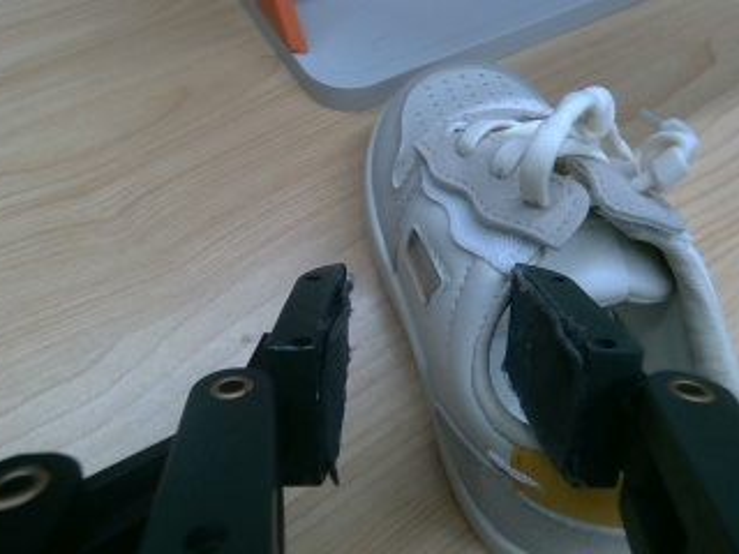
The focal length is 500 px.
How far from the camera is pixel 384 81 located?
8.14 inches

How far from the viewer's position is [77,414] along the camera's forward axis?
0.497ft

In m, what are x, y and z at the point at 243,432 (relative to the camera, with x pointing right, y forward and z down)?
(-0.015, 0.062, 0.019)

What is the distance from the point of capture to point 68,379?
6.15 inches

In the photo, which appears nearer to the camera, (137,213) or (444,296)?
(444,296)

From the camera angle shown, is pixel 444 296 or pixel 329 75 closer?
pixel 444 296

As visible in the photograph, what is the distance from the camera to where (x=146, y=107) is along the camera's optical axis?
0.686 feet

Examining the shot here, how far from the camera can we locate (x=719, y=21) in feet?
0.803

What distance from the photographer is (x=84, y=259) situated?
176 mm

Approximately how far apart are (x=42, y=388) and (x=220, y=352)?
0.054 m

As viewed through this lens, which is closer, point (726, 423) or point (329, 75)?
point (726, 423)

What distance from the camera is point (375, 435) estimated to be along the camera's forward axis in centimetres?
15.0

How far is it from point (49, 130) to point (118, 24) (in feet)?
0.219

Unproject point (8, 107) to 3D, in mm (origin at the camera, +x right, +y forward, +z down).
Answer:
(-148, 207, -69)

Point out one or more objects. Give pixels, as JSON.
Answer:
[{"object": "laces", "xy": [562, 128]}]

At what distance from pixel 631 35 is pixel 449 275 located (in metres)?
0.210

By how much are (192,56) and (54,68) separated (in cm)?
5.9

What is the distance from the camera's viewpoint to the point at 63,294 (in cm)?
16.9
